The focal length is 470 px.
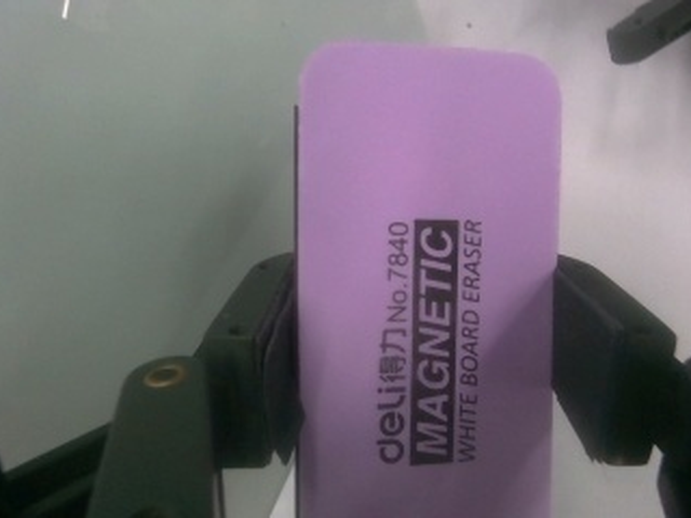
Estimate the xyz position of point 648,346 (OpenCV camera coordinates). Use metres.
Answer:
(0.043, 0.012, 0.064)

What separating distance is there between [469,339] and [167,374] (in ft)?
0.15

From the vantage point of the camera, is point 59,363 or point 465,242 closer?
point 465,242

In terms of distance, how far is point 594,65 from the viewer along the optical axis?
0.838 ft

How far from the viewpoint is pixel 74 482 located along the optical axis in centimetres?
6.4

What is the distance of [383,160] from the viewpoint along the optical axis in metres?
0.08

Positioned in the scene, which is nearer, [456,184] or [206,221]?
[456,184]

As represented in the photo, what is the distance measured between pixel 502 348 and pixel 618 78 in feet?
0.79

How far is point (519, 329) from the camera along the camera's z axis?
8.0 centimetres

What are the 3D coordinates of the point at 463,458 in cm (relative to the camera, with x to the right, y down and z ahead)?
(2.0, 3.4, 7.8)

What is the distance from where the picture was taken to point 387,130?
0.08 meters

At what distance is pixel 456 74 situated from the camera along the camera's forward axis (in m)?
0.08

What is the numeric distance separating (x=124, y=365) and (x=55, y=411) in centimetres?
1.6

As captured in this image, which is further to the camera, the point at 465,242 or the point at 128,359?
the point at 128,359

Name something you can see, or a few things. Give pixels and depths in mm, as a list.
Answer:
- purple eraser (428,268): 78 mm

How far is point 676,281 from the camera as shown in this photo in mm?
200

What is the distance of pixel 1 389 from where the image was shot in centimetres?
9.6
